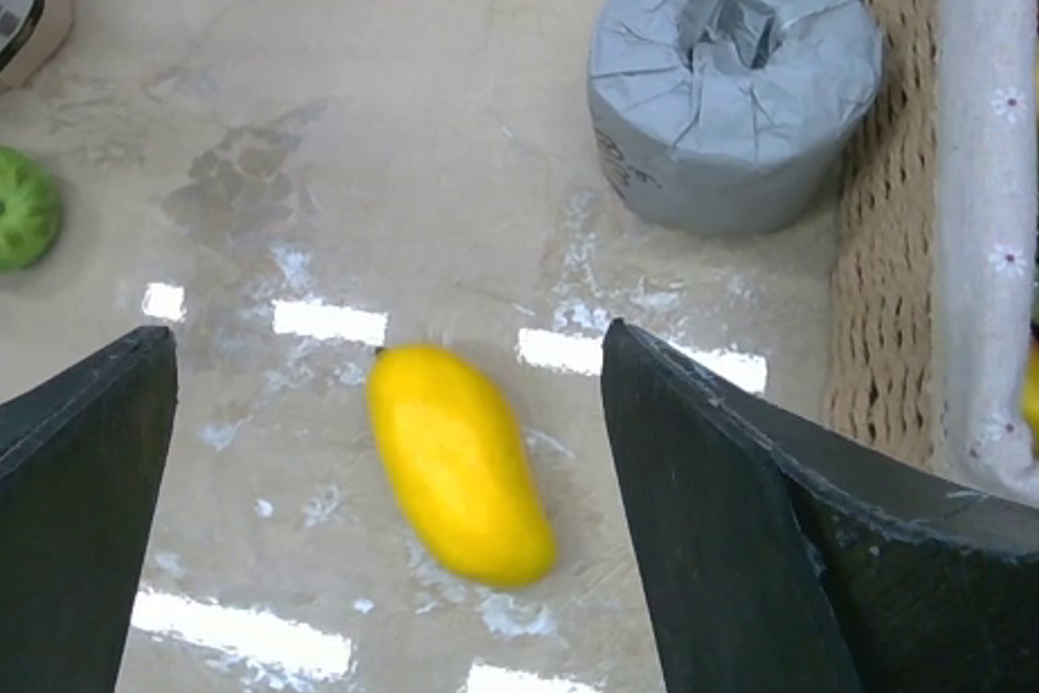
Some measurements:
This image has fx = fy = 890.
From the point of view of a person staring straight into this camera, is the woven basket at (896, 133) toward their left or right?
left
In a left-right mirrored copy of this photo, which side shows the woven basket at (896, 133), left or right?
left
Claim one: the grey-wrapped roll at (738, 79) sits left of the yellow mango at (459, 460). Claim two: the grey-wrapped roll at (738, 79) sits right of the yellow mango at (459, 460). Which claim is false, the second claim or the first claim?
the first claim
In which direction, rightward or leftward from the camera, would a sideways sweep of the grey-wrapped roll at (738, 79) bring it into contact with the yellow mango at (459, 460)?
leftward
